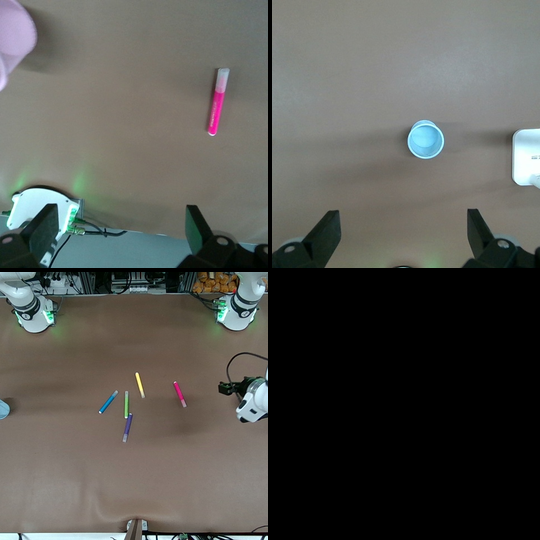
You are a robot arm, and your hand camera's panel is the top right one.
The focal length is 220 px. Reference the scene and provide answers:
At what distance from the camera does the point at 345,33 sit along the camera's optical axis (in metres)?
0.596

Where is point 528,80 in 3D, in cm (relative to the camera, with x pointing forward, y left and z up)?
(57.8, -34.1, 14.8)

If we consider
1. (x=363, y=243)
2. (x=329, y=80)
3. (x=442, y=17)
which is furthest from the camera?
(x=363, y=243)

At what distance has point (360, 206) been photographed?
2.214 ft

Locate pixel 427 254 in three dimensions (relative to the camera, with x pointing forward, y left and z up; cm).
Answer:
(68.6, -6.9, -38.7)

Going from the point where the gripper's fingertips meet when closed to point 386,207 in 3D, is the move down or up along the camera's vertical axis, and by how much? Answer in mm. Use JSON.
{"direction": "down", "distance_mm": 168}

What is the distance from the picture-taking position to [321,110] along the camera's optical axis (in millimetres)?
635

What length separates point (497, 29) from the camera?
22.17 inches

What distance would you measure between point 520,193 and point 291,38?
2.617ft

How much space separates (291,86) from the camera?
630 millimetres

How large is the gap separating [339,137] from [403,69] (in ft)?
0.883

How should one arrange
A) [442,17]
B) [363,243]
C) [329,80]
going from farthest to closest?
[363,243], [329,80], [442,17]

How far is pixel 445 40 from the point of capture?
1.899 ft

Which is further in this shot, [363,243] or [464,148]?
[363,243]

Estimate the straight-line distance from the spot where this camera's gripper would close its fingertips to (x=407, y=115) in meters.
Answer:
0.469

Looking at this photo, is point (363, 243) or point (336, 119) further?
point (363, 243)

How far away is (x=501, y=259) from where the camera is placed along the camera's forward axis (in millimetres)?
90

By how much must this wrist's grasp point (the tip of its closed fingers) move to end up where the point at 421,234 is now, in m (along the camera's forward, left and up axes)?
(0.512, -0.052, -0.258)

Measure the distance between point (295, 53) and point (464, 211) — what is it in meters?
0.674

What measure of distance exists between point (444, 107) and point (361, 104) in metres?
0.235

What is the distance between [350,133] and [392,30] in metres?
0.310

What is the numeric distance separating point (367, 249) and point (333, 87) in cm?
51.7

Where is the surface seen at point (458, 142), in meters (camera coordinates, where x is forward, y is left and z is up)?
(0.621, -0.152, -0.025)

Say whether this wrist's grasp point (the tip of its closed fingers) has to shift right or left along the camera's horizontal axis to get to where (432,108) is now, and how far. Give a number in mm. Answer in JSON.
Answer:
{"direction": "right", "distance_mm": 75}

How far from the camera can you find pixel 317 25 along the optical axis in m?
0.598

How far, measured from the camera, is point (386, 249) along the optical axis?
69.3cm
